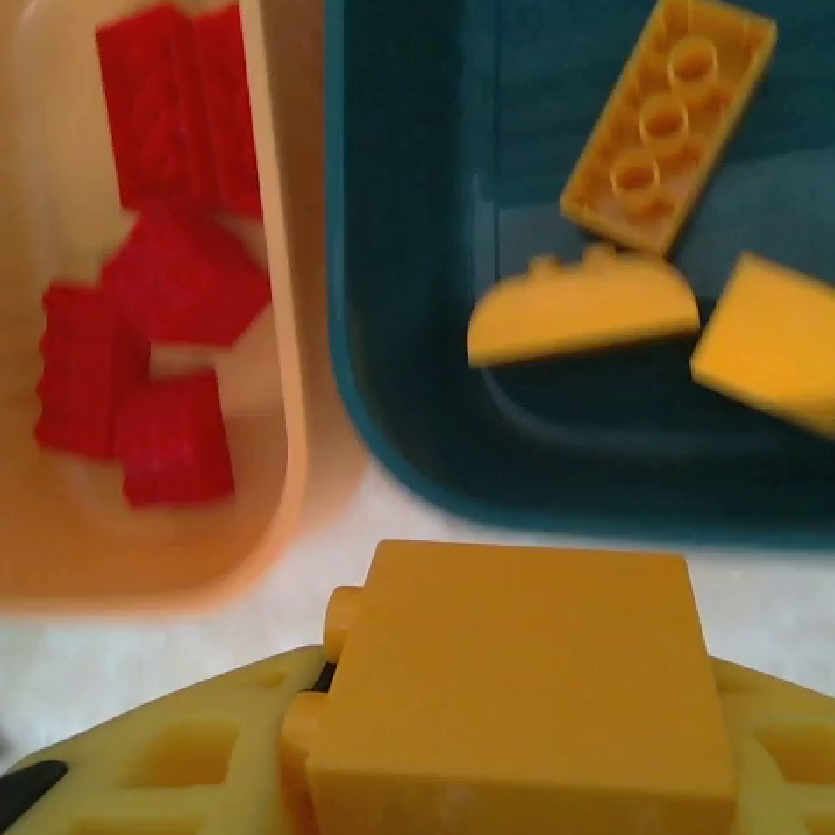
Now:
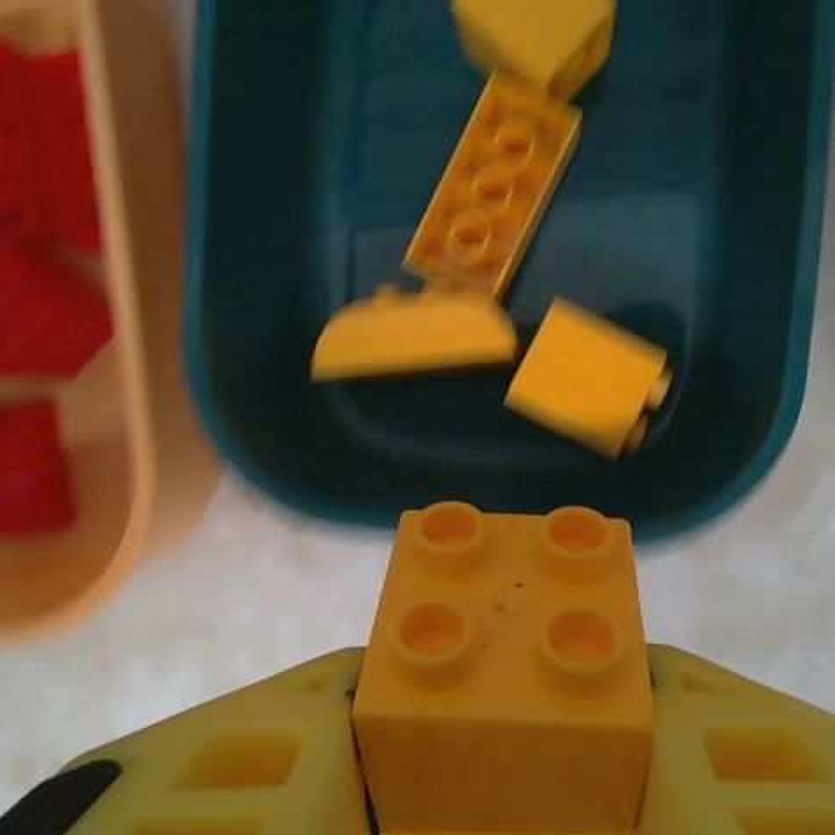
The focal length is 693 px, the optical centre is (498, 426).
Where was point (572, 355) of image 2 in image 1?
[768, 315]
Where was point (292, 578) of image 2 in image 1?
hidden
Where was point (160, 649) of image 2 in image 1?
[313, 624]
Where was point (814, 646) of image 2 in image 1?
out of view
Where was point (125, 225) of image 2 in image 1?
[283, 180]
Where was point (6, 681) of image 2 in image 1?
[173, 643]
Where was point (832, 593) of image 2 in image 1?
out of view
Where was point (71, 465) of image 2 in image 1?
[230, 435]
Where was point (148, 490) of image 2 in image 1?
[305, 462]
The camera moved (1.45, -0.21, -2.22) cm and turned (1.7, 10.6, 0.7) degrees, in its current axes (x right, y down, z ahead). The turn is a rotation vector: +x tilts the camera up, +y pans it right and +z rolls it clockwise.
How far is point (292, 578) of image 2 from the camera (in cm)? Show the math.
In image 1: hidden, so can't triangulate
Estimated depth ~ 25.5 cm
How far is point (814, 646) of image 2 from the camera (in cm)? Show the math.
In image 1: out of view, so can't triangulate
Estimated depth ~ 23.9 cm
